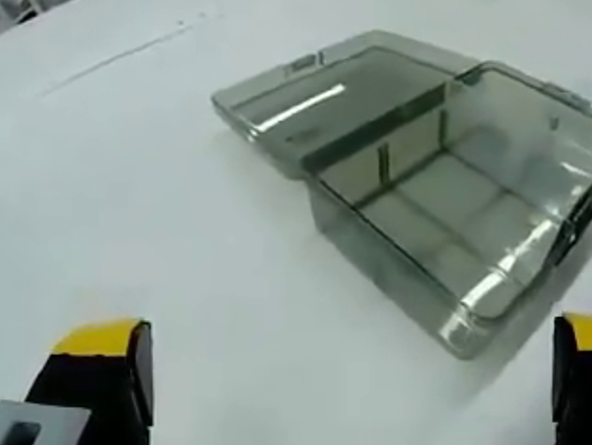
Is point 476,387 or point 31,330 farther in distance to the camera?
point 31,330

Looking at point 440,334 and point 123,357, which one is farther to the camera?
point 440,334

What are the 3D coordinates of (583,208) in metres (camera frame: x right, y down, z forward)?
(0.124, -0.001, 0.141)

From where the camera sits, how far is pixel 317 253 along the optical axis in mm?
207

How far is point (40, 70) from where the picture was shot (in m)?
0.466

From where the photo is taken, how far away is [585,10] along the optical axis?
0.395 m

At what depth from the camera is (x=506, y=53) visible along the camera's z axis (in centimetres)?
32.3

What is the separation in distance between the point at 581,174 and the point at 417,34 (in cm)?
24.1

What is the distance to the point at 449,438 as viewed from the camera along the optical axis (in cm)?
13.5

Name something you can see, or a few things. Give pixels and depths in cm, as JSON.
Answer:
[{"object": "box", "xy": [462, 193], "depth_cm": 21.7}]

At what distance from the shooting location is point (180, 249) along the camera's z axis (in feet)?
0.722

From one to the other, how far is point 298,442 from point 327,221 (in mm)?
108

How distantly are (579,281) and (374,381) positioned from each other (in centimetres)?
11.5

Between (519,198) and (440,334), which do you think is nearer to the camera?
(440,334)

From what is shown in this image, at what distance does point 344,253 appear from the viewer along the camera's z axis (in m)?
0.204

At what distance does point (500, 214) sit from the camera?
20.2cm

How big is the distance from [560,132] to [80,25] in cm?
75.4

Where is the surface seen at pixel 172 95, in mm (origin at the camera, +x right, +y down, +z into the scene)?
(-117, -113, 343)
